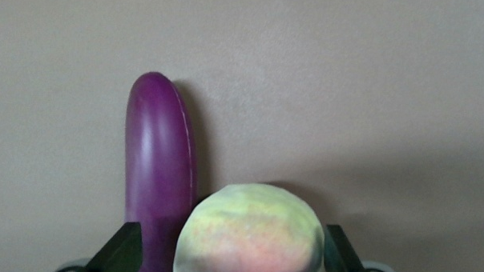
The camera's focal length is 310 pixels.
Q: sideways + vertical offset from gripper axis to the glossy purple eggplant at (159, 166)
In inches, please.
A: The gripper should go 1.7 inches to the left and 1.3 inches up.
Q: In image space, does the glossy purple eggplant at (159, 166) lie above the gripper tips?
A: Yes.
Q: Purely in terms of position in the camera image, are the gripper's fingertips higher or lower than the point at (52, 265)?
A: In the camera image, the gripper's fingertips appear higher than the point at (52, 265).
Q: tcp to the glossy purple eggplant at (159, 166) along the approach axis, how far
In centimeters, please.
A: About 0.9 centimeters along the axis.
